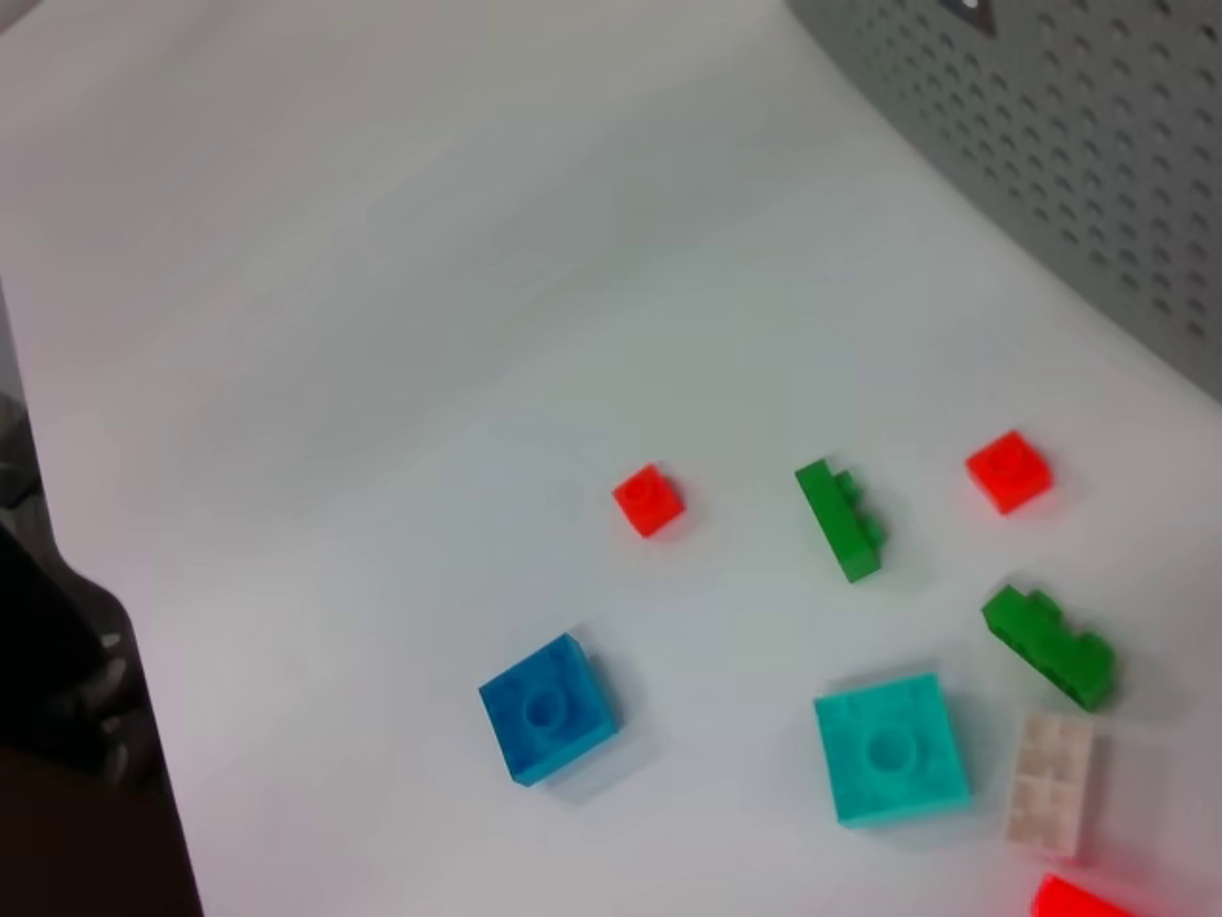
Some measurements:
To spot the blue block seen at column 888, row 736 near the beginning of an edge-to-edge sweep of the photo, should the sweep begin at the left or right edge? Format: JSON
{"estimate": "right"}
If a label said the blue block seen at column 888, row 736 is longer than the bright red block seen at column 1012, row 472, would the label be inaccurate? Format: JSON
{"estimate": "no"}
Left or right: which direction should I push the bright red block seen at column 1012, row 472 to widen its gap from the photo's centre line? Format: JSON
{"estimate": "right"}
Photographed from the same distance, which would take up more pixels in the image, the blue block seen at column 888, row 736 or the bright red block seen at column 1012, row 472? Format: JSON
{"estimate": "the blue block"}
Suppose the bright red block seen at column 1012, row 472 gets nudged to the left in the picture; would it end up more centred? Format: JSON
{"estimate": "yes"}
